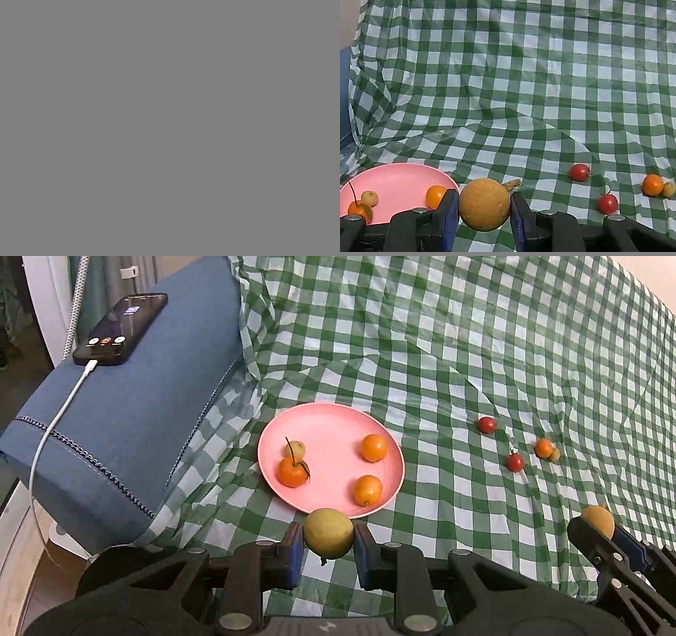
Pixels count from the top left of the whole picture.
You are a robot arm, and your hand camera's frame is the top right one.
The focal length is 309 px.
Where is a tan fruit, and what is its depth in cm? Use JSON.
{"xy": [484, 204], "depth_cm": 13.0}
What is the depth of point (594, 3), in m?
0.686
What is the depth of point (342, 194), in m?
0.444
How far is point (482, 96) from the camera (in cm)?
72.0
